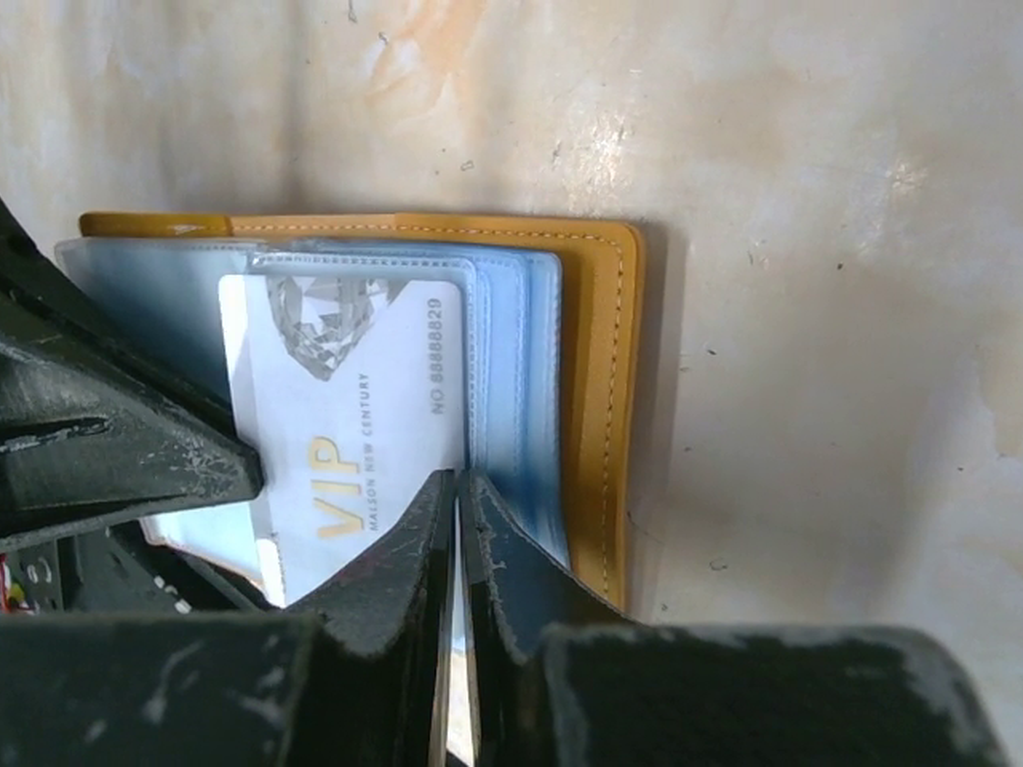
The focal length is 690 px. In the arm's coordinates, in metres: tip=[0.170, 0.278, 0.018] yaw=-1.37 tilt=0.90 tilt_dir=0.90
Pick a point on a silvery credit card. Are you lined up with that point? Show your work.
Silvery credit card: pixel (344, 344)
Going straight down, the gripper lands at: (487, 471)
Offset right in the picture: about -0.023 m
Offset up in the picture: about 0.029 m
Picture right, in the arm's axes = (cos(yaw), sin(yaw)) = (cos(-1.37), sin(-1.37)) = (0.199, -0.980)
Picture up, in the arm's axes = (-sin(yaw), cos(yaw)) = (0.980, 0.199)
Move = offset right * picture right + offset up * picture up = -0.023 * (0.199, -0.980) + 0.029 * (0.980, 0.199) = (0.024, 0.028) m
Target = tip + move = (0.170, 0.278) + (0.024, 0.028) = (0.194, 0.306) m
Distance to move = sqrt(0.024^2 + 0.028^2) = 0.037 m
Lined up (within 0.02 m)? 0.037 >= 0.02, so no
